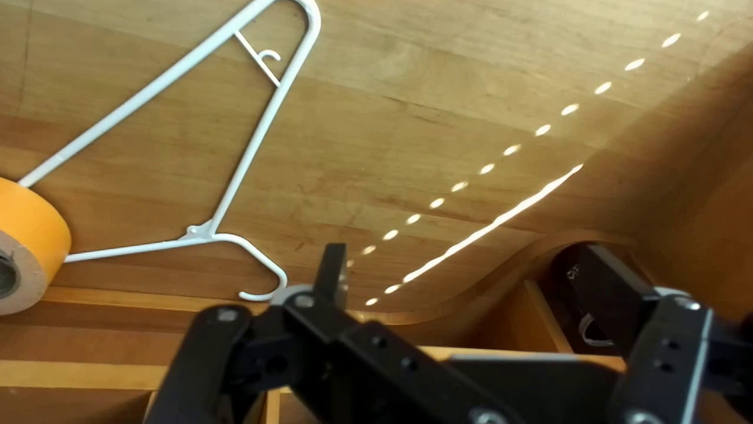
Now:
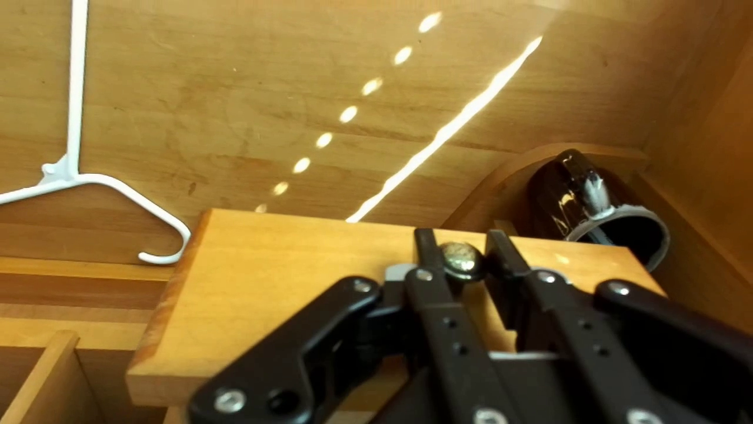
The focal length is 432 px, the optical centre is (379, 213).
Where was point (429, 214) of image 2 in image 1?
[473, 271]
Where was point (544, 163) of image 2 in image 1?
[568, 245]
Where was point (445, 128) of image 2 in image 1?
[502, 215]
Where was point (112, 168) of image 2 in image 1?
[240, 229]
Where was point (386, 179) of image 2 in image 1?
[449, 247]
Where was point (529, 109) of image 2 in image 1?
[563, 207]
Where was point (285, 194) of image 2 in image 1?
[371, 253]
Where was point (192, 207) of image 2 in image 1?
[294, 260]
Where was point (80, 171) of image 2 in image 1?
[216, 231]
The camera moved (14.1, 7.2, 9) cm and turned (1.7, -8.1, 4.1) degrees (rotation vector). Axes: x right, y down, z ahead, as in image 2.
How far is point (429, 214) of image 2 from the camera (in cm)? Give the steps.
Match in image 1: (473, 271)
Lens distortion: small
Without the rotation = (473, 271) rotated by (-1.7, 8.1, -4.1) degrees = (545, 277)
Disparity in x = 545 - 429 = 116 px
Pixels from centre = 545 - 379 = 166 px
Depth = (focal length * move right - pixels from centre * move ahead) / disparity = (432 * 14.1 - 166 * 9) / 116 = (6091.2 - 1494) / 116 = 4597.2 / 116 = 39.6 cm
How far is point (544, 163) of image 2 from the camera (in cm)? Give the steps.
Match in image 1: (568, 245)
Lens distortion: small
Without the rotation = (568, 245) rotated by (-1.7, 8.1, -4.1) degrees = (649, 244)
Disparity in x = 649 - 544 = 105 px
Pixels from centre = 649 - 379 = 270 px
Depth = (focal length * move right - pixels from centre * move ahead) / disparity = (432 * 14.1 - 270 * 9) / 105 = (6091.2 - 2430) / 105 = 3661.2 / 105 = 34.9 cm
